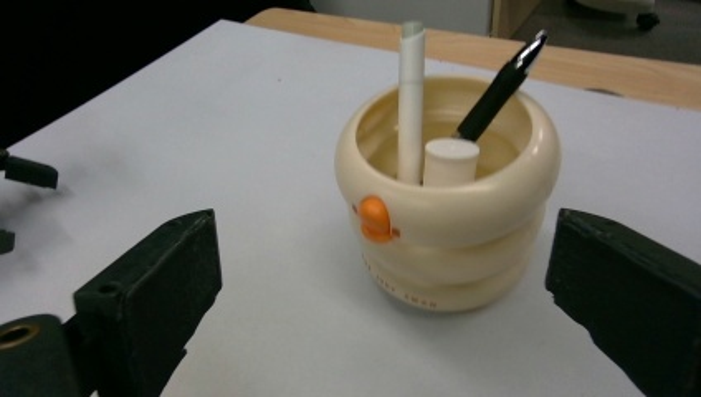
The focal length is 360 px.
### What's the camera's distance to point [369, 283]?
Options: 22.9 centimetres | 33.3 centimetres
22.9 centimetres

### What's the camera's distance to point [349, 224]?
Options: 180.9 centimetres | 95.2 centimetres | 50.1 centimetres | 26.4 centimetres
26.4 centimetres

### What's the camera's distance to point [455, 161]?
Options: 15.1 centimetres | 8.4 centimetres
15.1 centimetres

### What's the camera's distance to point [680, 25]?
Options: 82.2 centimetres | 133.9 centimetres
133.9 centimetres

### What's the camera's distance to point [109, 250]?
Options: 20.0 centimetres | 43.6 centimetres | 13.6 centimetres | 29.6 centimetres
29.6 centimetres

### What's the camera's distance to point [615, 153]?
Options: 269.5 centimetres | 123.1 centimetres | 56.2 centimetres | 25.7 centimetres
25.7 centimetres

### depth from camera for point [483, 295]
Options: 18.7 centimetres | 10.5 centimetres
18.7 centimetres

